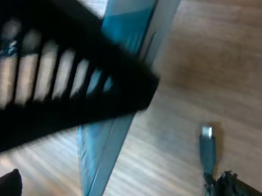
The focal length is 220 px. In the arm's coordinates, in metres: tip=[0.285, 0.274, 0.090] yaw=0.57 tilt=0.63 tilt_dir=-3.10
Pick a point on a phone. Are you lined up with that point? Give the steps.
Phone: at (118, 126)
Where the gripper would land if lowered vertically: (186, 132)
Error right in the picture ≈ -0.002 m
Error up in the picture ≈ 0.024 m
Picture right, in the arm's axes = (cos(yaw), sin(yaw)) = (cos(0.57), sin(0.57)) = (0.842, 0.540)
Picture up, in the arm's axes = (-sin(yaw), cos(yaw)) = (-0.540, 0.842)
Move = error right × picture right + error up × picture up = -0.002 × (0.842, 0.540) + 0.024 × (-0.540, 0.842) = (-0.015, 0.019) m
Target = tip + move = (0.285, 0.274) + (-0.015, 0.019) = (0.270, 0.293) m
Distance to move = √((-0.015)² + 0.019²) = 0.024 m
Lined up (within 0.02 m)? 0.024 ≥ 0.02, so no
